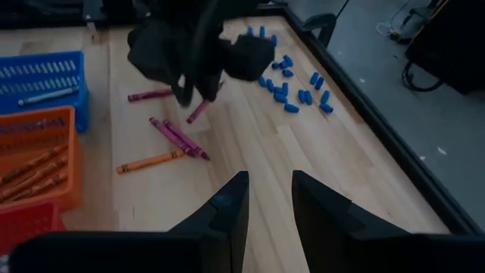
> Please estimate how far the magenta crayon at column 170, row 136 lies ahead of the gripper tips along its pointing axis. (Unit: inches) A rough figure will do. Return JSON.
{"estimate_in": 9}
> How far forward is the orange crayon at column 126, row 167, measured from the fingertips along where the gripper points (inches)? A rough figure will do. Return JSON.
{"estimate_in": 7}
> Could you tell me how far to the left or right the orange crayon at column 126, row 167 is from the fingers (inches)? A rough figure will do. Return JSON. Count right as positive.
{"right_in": -6}
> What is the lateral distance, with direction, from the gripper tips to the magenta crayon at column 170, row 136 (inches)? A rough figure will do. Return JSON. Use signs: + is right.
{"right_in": -5}
